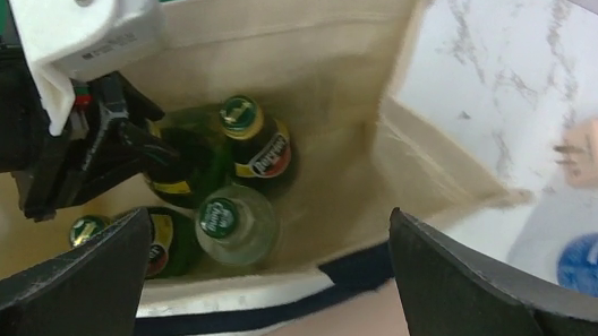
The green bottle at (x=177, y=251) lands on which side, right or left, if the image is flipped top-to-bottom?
left
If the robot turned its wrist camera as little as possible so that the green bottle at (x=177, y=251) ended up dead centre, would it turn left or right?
left
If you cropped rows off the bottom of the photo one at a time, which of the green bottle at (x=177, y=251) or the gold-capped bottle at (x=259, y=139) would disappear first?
the green bottle
